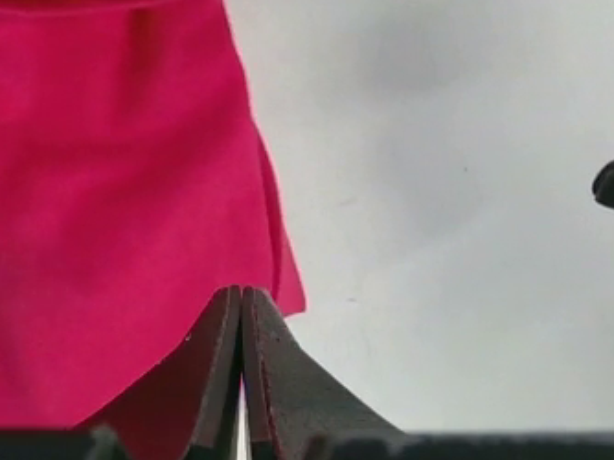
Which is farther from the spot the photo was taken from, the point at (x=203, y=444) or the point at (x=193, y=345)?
The point at (x=193, y=345)

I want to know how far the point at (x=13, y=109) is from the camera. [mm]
198 mm

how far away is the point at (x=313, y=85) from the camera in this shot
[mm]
301 mm

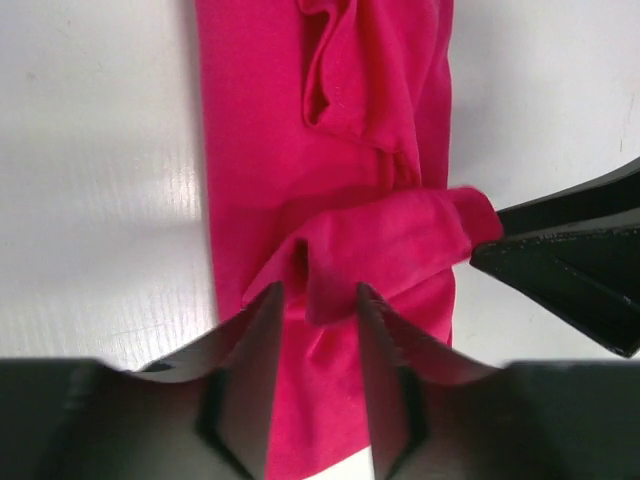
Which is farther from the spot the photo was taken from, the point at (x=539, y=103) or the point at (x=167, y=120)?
The point at (x=539, y=103)

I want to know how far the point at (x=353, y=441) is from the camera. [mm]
215 mm

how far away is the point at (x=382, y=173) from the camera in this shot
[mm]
208 mm

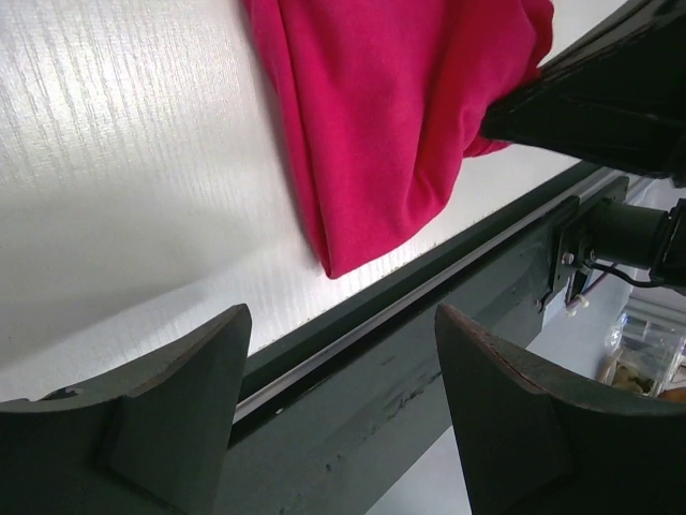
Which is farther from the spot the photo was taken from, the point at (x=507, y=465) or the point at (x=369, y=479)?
The point at (x=369, y=479)

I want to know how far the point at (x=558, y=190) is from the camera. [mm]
379 mm

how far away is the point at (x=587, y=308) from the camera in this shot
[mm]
540 mm

